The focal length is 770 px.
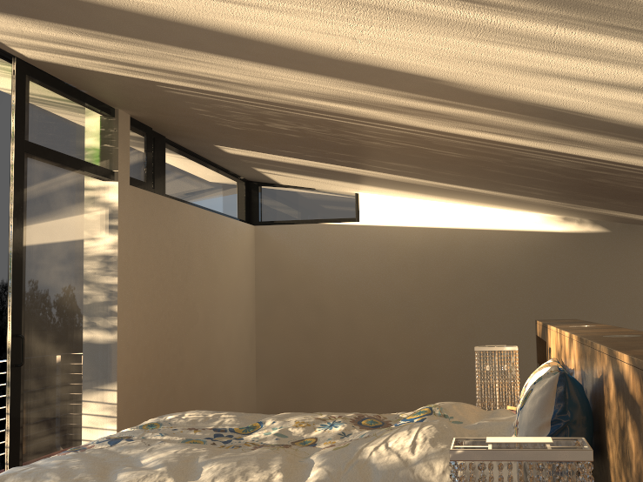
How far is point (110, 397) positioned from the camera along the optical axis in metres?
5.16

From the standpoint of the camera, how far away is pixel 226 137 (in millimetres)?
5852

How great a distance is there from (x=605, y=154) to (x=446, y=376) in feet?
12.2

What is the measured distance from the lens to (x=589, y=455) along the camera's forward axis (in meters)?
1.25

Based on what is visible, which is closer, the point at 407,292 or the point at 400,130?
the point at 400,130

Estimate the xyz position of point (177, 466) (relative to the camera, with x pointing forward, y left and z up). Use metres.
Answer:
(2.55, 0.46, -0.73)

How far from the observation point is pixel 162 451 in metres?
2.83

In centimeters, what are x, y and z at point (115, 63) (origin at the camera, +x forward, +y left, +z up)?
(409, 106, 92)

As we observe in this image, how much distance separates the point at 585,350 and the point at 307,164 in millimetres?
4238

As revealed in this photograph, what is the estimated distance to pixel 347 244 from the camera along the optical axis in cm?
796

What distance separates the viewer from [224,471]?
2431 millimetres

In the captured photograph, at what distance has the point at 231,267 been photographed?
24.5 ft

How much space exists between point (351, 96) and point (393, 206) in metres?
3.94

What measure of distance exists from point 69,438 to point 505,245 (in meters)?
4.57

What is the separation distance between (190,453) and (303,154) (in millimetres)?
3677

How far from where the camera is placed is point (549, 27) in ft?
8.57

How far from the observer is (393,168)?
20.0ft

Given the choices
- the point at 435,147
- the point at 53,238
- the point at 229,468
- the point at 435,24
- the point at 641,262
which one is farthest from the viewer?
the point at 641,262

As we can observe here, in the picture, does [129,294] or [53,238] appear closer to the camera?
[53,238]

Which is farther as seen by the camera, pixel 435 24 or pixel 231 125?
pixel 231 125

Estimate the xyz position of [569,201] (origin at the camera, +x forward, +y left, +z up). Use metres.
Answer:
(6.47, -2.14, 0.34)

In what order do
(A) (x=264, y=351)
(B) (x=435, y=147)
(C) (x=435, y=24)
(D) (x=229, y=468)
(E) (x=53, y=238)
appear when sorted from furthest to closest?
1. (A) (x=264, y=351)
2. (B) (x=435, y=147)
3. (E) (x=53, y=238)
4. (C) (x=435, y=24)
5. (D) (x=229, y=468)

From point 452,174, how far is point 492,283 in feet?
6.55
